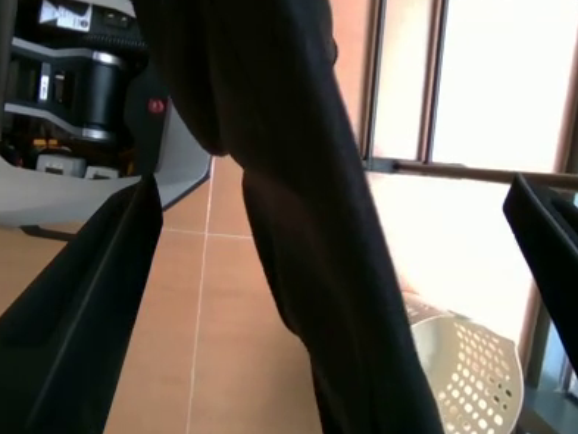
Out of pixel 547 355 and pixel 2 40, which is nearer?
pixel 2 40

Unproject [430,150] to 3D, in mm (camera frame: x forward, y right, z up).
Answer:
(1212, 366, 169)

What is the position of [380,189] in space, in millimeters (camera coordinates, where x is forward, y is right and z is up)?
(1228, 239, 71)

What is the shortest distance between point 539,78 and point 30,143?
1.22 metres

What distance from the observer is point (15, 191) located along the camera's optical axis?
3.032 ft

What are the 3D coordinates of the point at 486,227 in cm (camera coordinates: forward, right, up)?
(125.5, 53.1, -2.9)

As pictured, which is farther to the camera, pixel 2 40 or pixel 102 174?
pixel 102 174

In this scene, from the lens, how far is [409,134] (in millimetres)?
1212

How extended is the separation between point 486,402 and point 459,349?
14.6cm

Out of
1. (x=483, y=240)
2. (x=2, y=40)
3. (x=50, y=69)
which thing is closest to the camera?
(x=2, y=40)

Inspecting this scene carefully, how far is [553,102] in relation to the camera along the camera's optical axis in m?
1.21

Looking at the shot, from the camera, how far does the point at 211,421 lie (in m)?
1.33

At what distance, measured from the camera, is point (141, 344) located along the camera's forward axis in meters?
1.28

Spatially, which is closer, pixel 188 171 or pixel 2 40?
pixel 2 40

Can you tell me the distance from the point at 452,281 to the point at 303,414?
560mm

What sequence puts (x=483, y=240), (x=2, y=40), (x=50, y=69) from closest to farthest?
(x=2, y=40), (x=50, y=69), (x=483, y=240)

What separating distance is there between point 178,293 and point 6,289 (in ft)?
1.37

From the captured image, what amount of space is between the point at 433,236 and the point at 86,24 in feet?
3.11

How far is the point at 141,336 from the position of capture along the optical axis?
127.6 cm

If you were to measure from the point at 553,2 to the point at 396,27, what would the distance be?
406mm

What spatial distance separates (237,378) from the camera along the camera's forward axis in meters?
1.31

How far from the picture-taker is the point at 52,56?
89.9 centimetres

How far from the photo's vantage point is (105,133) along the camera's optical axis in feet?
3.18
